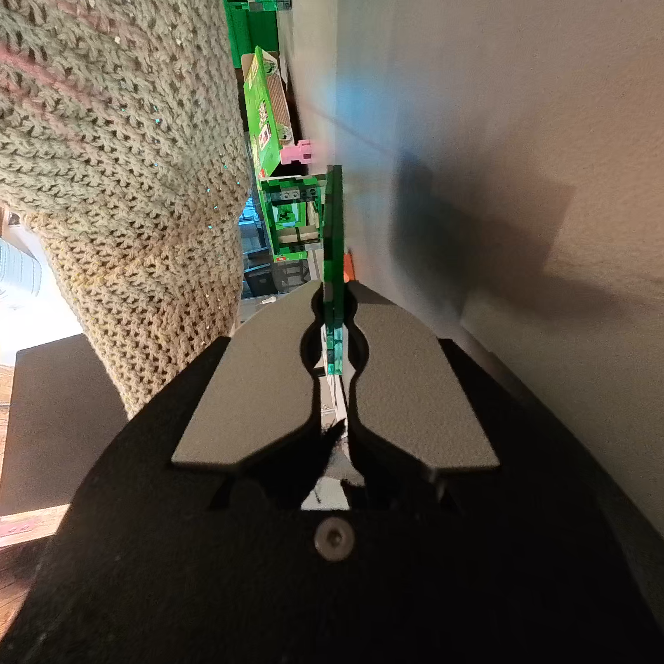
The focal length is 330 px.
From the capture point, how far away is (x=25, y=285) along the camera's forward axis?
8.492 feet

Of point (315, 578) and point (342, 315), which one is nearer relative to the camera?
point (315, 578)

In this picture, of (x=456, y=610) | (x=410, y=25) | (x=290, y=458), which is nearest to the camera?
(x=456, y=610)

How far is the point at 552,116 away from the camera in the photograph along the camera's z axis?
62mm

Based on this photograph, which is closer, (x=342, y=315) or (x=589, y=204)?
(x=589, y=204)

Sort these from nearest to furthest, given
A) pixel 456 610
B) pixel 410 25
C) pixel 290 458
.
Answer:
pixel 456 610 → pixel 290 458 → pixel 410 25

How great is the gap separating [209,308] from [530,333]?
0.142 metres

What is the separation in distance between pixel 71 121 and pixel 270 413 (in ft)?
0.420

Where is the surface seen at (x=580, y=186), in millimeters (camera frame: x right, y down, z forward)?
(46, -27, 59)

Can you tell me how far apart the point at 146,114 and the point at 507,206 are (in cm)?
13.4

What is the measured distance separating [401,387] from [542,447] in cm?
3.0

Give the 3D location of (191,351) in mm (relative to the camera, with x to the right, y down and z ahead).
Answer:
(-73, 9, 174)

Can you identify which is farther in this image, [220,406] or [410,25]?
[410,25]

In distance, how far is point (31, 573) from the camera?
3.109 meters

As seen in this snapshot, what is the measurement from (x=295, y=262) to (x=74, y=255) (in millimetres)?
4109

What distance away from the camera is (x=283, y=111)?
46.9 cm

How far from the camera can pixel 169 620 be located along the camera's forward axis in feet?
0.147

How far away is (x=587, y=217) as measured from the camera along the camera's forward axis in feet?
0.195

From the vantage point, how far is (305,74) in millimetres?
348

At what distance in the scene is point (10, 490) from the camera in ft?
1.911

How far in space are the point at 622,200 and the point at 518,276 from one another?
0.029 metres

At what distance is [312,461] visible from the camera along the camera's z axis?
79mm

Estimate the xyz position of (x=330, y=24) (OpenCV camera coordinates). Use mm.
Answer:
(-1, -209, 210)
